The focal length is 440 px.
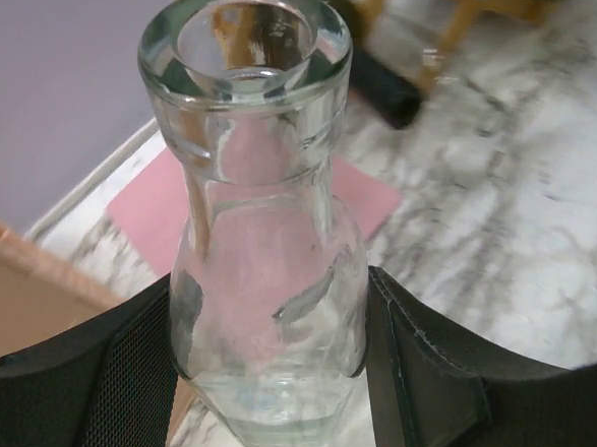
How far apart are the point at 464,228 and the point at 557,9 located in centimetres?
27.1

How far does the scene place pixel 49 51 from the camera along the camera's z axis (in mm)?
512

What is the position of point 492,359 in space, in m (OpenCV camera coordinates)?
(0.032, 0.023, 0.073)

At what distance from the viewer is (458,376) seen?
6.1cm

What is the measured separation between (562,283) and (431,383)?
30.4cm

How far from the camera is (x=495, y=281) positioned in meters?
0.341

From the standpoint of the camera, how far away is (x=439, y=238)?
0.376m

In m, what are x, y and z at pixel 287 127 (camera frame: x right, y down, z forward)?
(-0.002, -0.017, 0.079)

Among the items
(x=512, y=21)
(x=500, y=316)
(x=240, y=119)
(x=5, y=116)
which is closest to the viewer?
(x=240, y=119)

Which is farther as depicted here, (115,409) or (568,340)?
(568,340)

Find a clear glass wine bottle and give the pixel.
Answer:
(262, 227)

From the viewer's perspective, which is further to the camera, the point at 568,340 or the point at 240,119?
the point at 568,340

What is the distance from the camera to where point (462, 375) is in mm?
61

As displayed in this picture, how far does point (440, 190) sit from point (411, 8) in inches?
7.65

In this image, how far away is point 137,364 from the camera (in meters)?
0.090

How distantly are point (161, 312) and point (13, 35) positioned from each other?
52.2 cm

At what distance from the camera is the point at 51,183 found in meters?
0.597

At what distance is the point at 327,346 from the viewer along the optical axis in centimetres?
10.7
